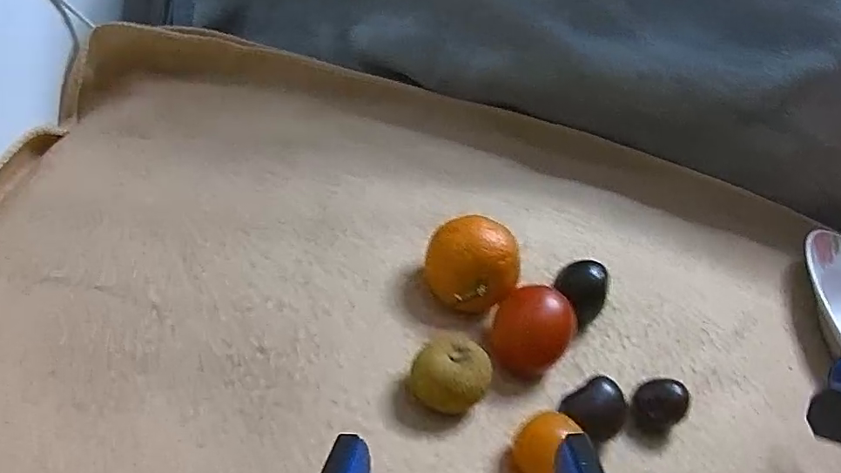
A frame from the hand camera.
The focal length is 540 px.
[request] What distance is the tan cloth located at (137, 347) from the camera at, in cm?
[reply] 15.3 cm
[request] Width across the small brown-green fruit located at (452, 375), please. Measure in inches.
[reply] 1.0 in
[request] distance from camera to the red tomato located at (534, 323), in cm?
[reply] 18.7 cm
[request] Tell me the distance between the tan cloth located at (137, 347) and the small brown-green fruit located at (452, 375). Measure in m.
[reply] 0.105 m
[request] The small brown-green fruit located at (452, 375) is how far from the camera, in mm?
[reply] 166 mm
